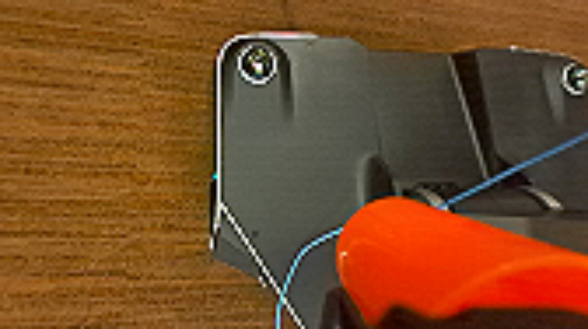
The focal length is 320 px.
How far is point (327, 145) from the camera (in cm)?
44.2
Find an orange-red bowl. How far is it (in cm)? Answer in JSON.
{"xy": [456, 257], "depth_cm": 10.7}
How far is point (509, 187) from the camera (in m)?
0.476
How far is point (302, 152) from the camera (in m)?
0.434
